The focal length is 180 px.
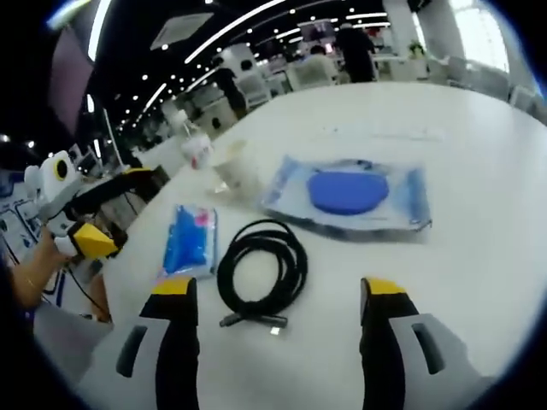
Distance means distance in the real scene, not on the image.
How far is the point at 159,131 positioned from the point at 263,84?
345.6 cm

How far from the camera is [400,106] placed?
35.7 cm

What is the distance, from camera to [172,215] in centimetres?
36.0

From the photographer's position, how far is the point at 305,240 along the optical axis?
194 millimetres

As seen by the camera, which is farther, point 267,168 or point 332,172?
point 267,168

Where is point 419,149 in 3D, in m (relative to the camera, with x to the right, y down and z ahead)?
(0.234, -0.087, 0.223)

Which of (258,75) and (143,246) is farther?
(258,75)

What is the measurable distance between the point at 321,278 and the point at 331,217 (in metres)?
0.068

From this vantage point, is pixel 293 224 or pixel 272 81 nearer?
pixel 293 224

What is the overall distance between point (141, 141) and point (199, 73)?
8.114 feet

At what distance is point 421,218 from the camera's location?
0.430ft

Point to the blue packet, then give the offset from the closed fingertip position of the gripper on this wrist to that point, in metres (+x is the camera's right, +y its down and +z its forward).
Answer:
(188,239), offset (-0.142, 0.001, 0.113)

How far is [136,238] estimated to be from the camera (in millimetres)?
360

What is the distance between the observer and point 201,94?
4116mm

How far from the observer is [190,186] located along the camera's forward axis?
43.2 centimetres

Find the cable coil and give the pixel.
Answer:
(261, 269)

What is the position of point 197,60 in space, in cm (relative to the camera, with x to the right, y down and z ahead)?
(-224.7, -396.0, 354.5)

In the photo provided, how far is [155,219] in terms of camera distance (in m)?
0.385

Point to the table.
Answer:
[479,128]

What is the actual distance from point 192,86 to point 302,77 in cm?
372.6
